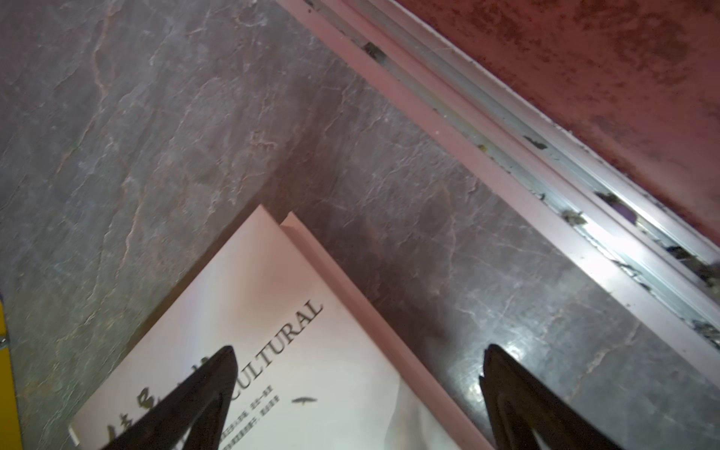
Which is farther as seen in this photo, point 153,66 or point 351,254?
point 153,66

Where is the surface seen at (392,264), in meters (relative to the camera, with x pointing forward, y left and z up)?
(0.157, -0.022, -0.027)

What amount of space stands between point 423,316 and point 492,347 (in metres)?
0.062

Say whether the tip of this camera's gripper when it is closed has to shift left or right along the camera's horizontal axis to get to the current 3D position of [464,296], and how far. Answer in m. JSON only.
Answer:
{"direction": "right", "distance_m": 0.064}

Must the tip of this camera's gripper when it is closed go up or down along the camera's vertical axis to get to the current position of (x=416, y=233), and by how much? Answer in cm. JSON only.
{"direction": "up", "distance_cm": 4.2}

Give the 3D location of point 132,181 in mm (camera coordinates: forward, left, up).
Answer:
(201, 178, 28)

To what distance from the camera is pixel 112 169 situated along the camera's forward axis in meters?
0.206

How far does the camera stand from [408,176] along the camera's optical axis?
0.521ft

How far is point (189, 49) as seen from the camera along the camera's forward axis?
0.653 feet

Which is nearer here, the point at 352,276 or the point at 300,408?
the point at 300,408

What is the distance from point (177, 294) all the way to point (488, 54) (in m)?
0.284

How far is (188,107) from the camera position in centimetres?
19.5

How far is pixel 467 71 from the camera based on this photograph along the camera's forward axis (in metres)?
0.195

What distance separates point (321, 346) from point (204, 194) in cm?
13.8

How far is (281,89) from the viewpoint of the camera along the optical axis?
0.180m

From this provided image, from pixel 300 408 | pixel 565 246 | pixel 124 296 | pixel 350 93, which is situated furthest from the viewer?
pixel 124 296

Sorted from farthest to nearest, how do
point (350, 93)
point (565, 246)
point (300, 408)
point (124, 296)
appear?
1. point (124, 296)
2. point (350, 93)
3. point (565, 246)
4. point (300, 408)

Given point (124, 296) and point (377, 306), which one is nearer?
point (377, 306)

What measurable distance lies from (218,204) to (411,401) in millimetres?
167

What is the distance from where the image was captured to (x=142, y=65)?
0.207 meters

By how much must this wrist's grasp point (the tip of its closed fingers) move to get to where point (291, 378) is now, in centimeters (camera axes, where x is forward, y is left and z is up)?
(2.8, 3.0, -2.2)

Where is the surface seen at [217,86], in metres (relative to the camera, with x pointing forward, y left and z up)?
(0.191, 0.105, 0.093)

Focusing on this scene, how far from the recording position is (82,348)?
19.9 centimetres

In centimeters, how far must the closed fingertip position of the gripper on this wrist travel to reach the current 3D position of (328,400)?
3.9

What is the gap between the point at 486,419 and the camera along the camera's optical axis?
141 millimetres

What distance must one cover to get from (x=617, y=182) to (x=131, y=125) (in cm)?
36.6

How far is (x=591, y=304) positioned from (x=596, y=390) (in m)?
0.041
